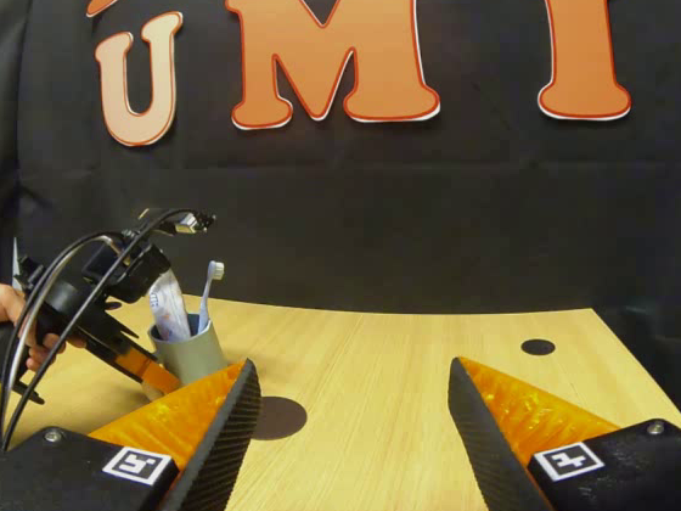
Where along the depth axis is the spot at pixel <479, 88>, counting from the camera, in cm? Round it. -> roughly 48 cm
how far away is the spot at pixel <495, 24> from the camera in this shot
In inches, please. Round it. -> roughly 17 in
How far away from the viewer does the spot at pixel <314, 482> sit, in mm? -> roughly 314 mm
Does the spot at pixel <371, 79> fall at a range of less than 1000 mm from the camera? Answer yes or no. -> yes
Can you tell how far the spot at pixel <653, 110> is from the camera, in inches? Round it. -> roughly 16 in
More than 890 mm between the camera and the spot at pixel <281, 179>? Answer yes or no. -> no
